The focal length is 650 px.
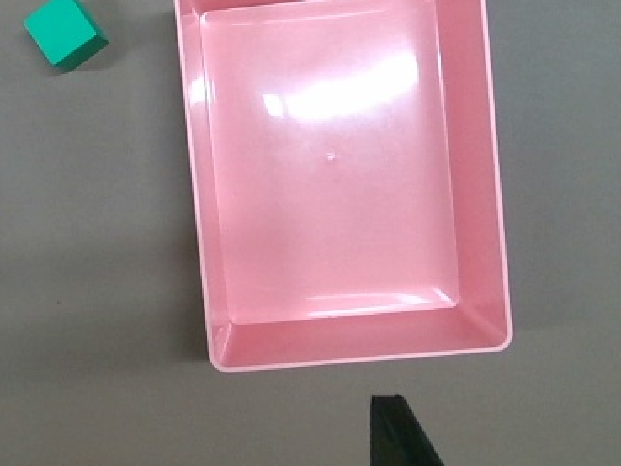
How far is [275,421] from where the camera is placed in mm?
648

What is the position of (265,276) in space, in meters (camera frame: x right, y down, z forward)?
(-0.044, 0.041, 0.627)

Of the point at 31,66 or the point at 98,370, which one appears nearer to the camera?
the point at 31,66

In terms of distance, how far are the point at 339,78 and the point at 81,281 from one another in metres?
0.314

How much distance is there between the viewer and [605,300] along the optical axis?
651 mm

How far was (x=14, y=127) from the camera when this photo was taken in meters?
0.589

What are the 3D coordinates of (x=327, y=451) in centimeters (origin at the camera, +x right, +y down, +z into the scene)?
(1.4, 20.9, 65.6)

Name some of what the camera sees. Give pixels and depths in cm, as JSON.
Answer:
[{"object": "tray", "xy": [488, 152], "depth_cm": 53.9}, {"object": "green cube", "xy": [64, 32], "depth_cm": 53.1}]

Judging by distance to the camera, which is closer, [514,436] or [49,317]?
[49,317]

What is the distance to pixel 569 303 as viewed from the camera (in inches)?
25.57

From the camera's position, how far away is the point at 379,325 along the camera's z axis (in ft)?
1.989

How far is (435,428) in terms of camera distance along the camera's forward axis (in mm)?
659

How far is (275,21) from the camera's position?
1.942ft

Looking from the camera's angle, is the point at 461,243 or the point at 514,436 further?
the point at 514,436

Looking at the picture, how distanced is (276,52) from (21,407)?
1.404 feet

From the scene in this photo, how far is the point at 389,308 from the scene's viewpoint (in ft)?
2.091

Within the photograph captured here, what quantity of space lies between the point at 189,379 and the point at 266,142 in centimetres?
24.1

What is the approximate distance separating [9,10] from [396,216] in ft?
1.365
